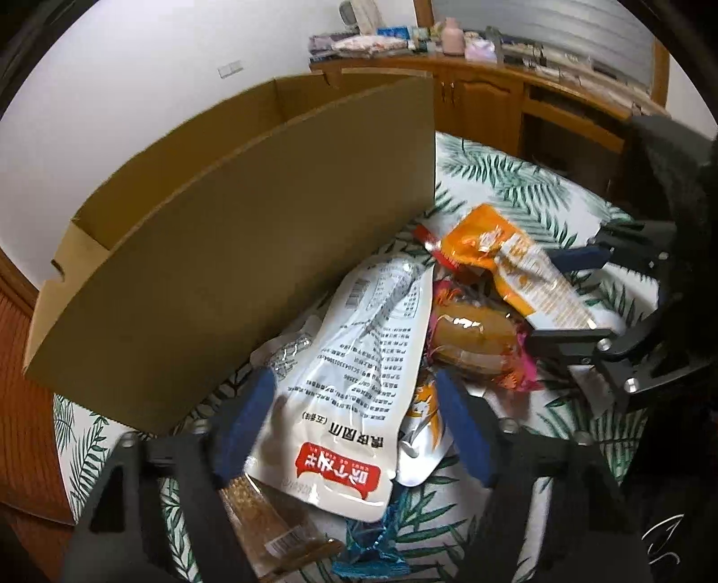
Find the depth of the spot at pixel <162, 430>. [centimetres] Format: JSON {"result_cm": 15.8}
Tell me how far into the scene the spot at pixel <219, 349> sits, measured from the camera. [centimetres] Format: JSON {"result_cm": 16.2}
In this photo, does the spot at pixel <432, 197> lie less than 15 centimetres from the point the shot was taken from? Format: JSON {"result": false}
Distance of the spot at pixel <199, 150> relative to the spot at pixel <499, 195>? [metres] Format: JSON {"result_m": 0.344}
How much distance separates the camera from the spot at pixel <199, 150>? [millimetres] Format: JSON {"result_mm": 257}
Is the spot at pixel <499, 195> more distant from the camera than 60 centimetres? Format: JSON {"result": false}
